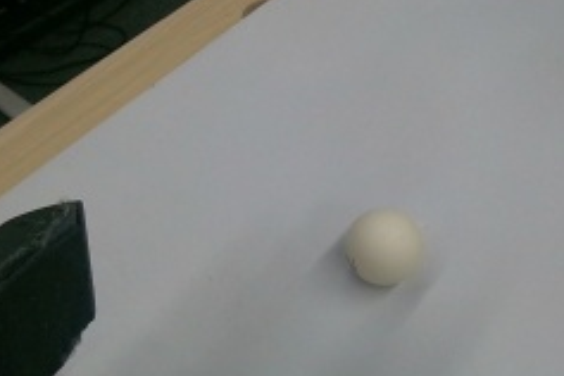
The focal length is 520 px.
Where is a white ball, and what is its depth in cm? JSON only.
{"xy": [384, 241], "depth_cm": 25.9}
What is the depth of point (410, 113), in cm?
36.6
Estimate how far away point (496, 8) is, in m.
0.431
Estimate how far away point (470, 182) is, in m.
0.323
